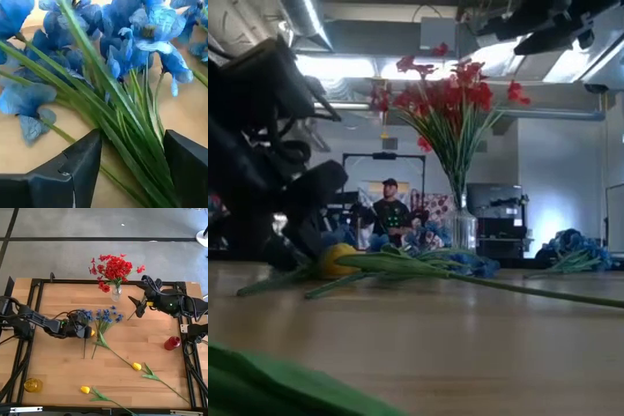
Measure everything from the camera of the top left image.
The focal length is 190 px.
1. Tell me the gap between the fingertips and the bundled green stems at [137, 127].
14mm in a straight line.
